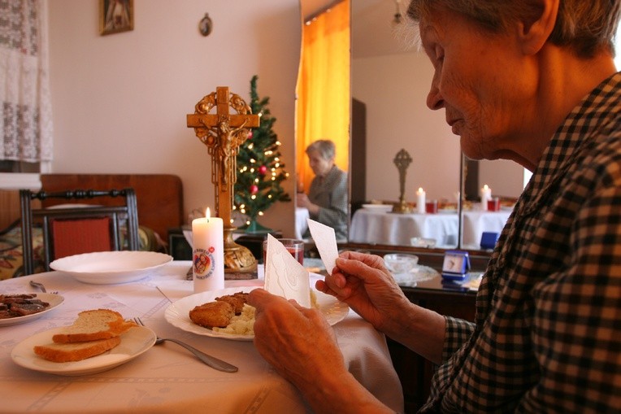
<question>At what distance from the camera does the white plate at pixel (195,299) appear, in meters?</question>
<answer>Close to 1.081 m.</answer>
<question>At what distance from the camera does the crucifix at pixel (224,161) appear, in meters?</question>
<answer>Close to 1.409 m.</answer>
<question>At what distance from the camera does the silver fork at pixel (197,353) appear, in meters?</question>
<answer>Close to 0.894 m.</answer>
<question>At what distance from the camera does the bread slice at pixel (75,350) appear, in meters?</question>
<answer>Close to 0.852 m.</answer>
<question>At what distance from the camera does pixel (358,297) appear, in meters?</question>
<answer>Close to 1.118 m.</answer>
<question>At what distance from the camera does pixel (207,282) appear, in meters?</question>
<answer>Close to 1.182 m.</answer>
